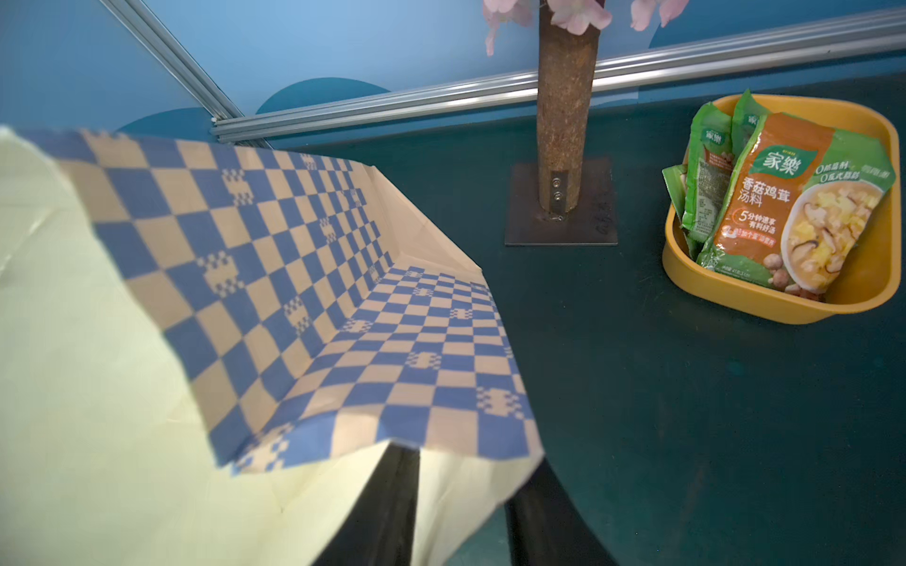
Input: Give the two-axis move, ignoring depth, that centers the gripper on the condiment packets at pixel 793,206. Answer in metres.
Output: right by 0.311; up by 0.004
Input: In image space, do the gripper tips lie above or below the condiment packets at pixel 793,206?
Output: below
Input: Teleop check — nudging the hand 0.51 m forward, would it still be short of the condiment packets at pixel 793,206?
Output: no
